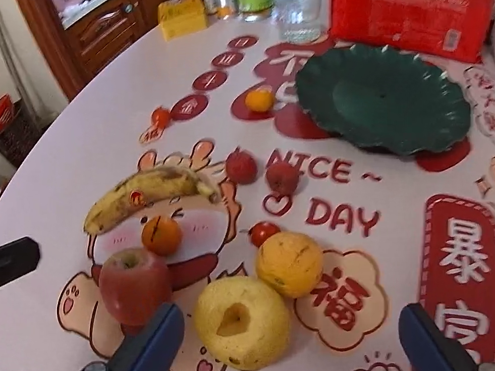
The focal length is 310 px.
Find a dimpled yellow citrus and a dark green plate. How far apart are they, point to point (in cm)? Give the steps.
Dimpled yellow citrus: at (289, 263), depth ≈ 22.1 cm
Dark green plate: at (384, 104), depth ≈ 37.1 cm
Difference across the image ≈ 22.1 cm
Depth difference = 37.1 - 22.1 = 15.0 cm
Straight-line distance = √(difference across the image² + depth difference²) = √(22.1² + 15.0²) = 26.7 cm
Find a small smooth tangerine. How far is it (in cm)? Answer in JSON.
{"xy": [160, 234], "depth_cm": 25.7}
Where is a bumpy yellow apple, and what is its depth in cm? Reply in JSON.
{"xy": [242, 325], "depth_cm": 19.9}
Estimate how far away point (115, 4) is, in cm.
105.9
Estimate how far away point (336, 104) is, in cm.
37.5
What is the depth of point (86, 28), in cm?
96.0
